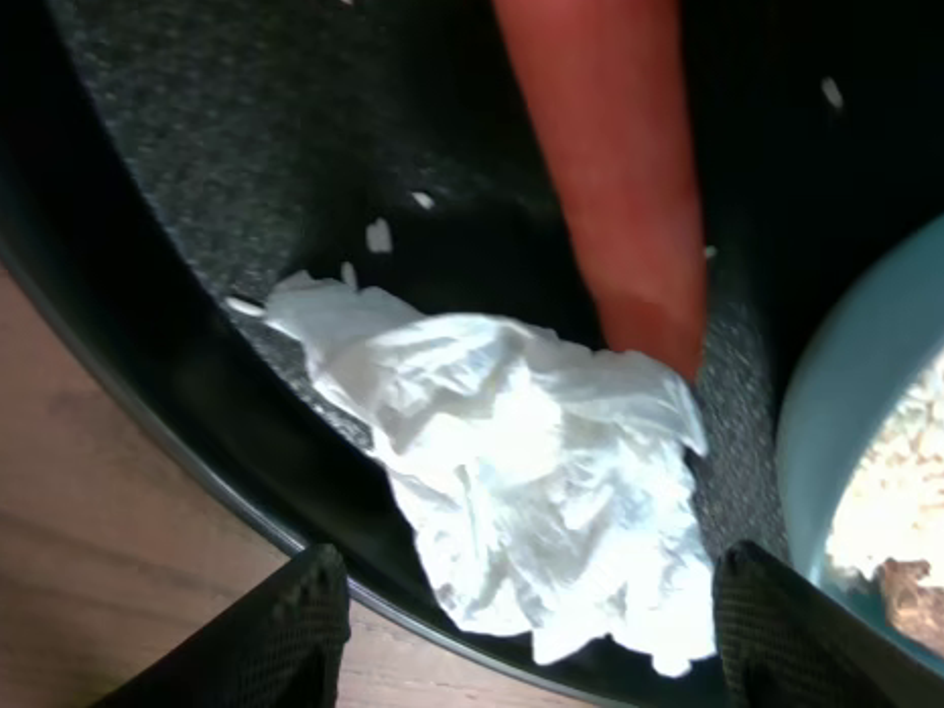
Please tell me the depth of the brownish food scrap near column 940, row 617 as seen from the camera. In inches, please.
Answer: It's roughly 4.8 inches from the lens.
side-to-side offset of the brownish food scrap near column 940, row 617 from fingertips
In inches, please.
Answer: From here, 3.1 inches to the right.
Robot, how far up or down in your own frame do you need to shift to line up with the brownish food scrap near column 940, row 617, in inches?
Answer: Move 1.1 inches down.
